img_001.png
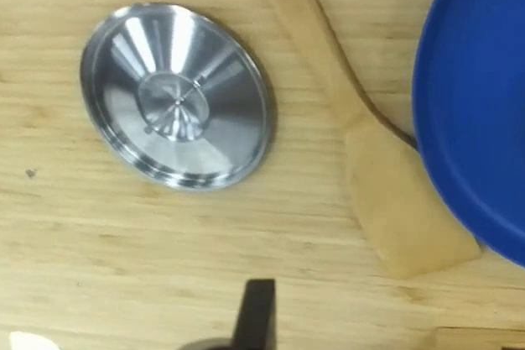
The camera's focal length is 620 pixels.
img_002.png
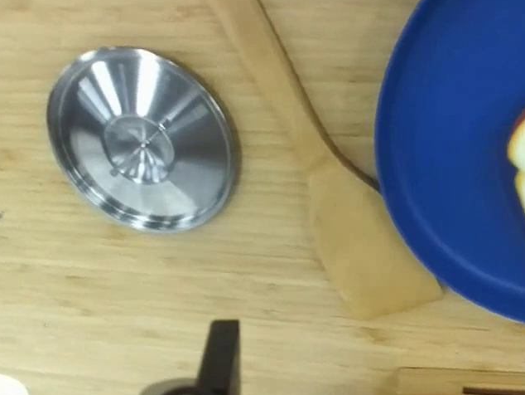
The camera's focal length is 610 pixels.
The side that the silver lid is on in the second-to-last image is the left.
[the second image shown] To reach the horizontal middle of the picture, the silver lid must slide right.
